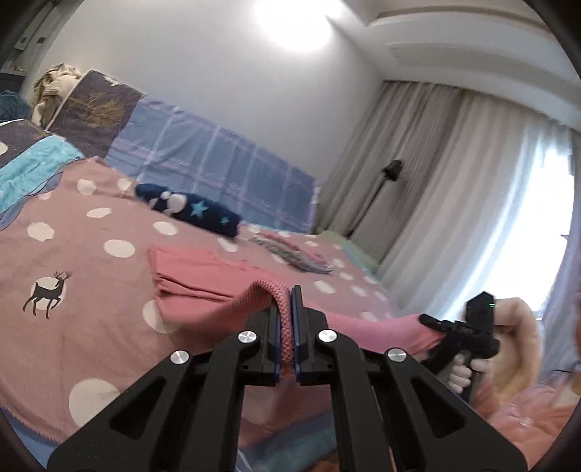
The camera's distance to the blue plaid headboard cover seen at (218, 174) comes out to 1218 millimetres.
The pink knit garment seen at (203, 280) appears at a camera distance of 393 millimetres.
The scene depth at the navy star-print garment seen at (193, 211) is 646 millimetres.
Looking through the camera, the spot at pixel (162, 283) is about 318 millimetres away.
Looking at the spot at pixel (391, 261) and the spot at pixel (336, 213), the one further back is the spot at pixel (336, 213).
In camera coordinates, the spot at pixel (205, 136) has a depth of 1176 millimetres.
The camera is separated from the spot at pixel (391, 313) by 823 millimetres.
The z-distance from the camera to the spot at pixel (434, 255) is 1218 millimetres.
